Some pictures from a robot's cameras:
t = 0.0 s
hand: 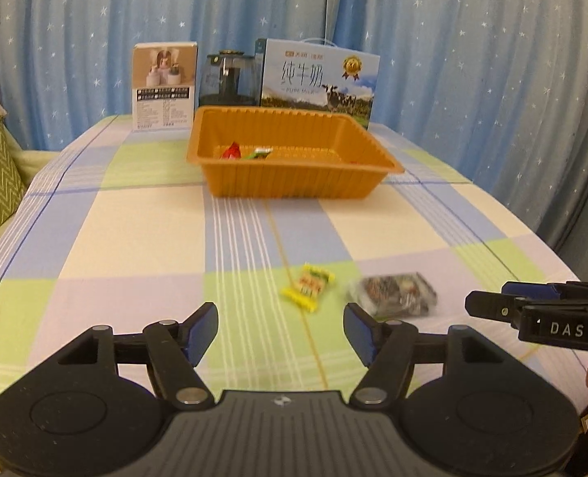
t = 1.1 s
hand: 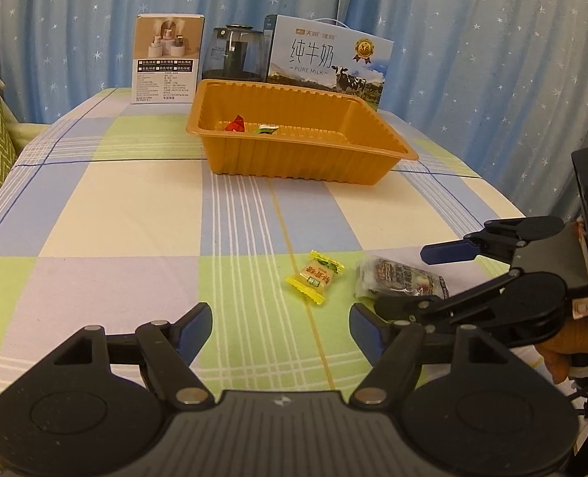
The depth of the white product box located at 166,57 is 48 centimetres.
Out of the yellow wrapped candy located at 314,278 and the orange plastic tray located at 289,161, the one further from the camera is the orange plastic tray.
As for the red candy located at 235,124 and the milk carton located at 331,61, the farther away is the milk carton.
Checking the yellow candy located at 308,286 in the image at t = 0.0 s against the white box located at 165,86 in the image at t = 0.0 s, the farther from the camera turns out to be the white box.
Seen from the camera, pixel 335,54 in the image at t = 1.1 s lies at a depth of 56 centimetres.
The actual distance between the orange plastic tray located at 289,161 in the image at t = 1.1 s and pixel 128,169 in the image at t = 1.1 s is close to 19 centimetres.
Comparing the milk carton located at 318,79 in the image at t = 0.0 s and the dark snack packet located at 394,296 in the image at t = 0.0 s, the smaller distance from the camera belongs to the dark snack packet.
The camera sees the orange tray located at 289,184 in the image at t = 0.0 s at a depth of 38 centimetres.
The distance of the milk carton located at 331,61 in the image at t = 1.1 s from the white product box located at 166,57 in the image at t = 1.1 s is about 34 centimetres.
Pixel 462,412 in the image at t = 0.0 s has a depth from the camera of 5 centimetres.
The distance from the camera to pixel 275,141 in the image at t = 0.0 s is 51 centimetres.
